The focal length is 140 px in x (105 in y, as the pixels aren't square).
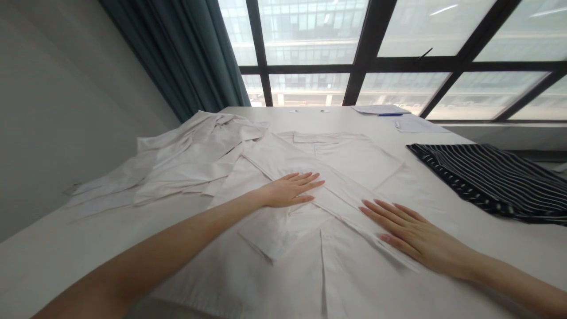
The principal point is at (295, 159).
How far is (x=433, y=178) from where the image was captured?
14.57 inches

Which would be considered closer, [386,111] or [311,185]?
[311,185]

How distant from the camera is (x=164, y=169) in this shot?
13.83 inches

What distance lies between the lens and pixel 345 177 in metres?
0.37

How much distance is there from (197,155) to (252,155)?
0.514 feet

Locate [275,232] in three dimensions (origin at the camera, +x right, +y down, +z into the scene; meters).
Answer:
(-0.036, 0.178, 0.254)

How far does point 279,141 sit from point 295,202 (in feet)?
1.09

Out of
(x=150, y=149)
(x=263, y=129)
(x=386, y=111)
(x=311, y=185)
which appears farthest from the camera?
(x=386, y=111)

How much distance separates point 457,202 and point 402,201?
0.406 feet

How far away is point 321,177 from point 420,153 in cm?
36.8

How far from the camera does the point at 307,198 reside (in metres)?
0.31

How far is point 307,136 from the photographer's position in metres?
0.58

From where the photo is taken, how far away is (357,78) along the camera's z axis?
3.856ft

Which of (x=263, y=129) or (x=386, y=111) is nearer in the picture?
(x=263, y=129)

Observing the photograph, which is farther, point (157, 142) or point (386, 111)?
point (386, 111)

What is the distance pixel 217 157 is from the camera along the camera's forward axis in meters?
0.40

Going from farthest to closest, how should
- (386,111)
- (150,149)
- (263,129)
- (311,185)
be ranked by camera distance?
(386,111) > (263,129) > (150,149) > (311,185)

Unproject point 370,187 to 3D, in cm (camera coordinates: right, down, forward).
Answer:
(18.8, 9.5, 34.5)

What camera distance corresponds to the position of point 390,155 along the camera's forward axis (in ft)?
1.50

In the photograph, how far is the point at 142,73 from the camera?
0.93 m

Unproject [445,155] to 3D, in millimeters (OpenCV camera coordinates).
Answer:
(472, -18, 434)

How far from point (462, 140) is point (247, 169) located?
0.77m

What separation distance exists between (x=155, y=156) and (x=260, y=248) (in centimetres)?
44.7
